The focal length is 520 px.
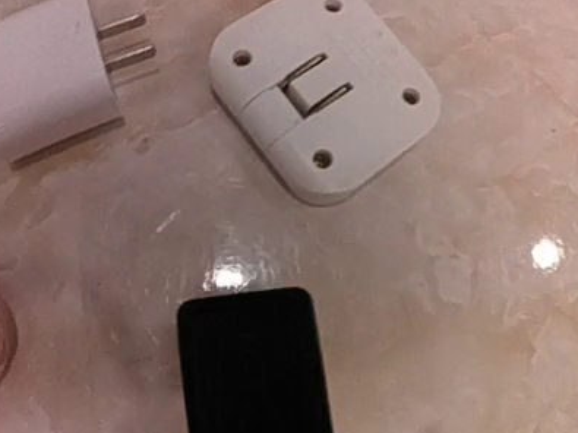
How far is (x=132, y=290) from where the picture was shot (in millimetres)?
151

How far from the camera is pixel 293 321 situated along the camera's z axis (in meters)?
0.12

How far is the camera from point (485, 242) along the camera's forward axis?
0.17m

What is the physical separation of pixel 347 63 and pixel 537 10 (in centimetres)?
10.0

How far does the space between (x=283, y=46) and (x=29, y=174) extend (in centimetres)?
9.0

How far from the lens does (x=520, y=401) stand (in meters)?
0.16

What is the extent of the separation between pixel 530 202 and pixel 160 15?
0.15 m

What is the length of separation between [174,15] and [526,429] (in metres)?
0.19

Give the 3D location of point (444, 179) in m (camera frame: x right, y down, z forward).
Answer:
(0.052, -0.013, 0.169)

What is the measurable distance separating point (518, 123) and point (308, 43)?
0.08 meters

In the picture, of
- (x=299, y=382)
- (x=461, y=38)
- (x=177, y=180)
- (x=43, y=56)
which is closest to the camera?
(x=299, y=382)

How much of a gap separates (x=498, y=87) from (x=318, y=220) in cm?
8.7

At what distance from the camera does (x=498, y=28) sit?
18.4cm

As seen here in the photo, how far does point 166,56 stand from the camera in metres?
0.17

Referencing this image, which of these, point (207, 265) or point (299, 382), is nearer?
point (299, 382)

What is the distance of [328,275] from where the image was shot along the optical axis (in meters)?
0.16

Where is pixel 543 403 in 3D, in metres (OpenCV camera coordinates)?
(0.088, 0.066, 0.157)

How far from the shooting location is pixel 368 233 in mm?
162

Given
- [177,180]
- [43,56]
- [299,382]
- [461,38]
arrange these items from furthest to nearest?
[461,38], [177,180], [43,56], [299,382]

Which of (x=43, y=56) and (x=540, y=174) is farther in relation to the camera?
(x=540, y=174)

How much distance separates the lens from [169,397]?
146 millimetres

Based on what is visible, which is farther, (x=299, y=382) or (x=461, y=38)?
(x=461, y=38)

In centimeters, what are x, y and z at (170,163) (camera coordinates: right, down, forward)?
(-3.7, -1.7, 15.9)
